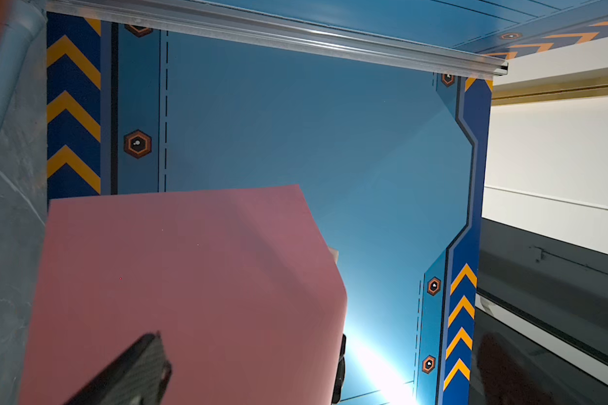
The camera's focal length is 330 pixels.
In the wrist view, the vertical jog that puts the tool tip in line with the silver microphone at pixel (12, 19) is 6.3 cm up.
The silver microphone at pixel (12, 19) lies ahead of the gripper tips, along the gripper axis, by 27.2 cm.
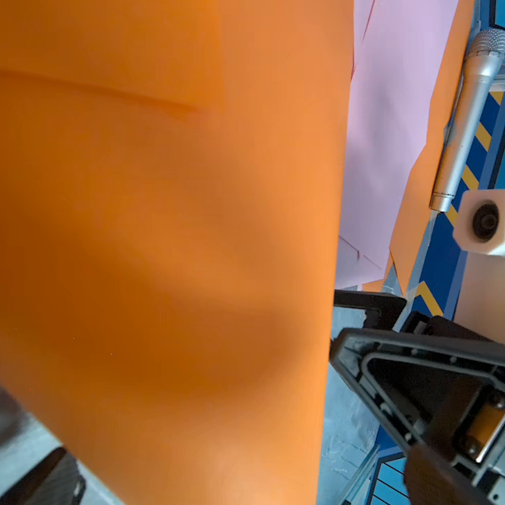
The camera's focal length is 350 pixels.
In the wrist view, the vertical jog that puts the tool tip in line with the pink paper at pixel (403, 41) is 11.5 cm up.
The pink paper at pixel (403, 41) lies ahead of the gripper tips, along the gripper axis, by 25.6 cm.
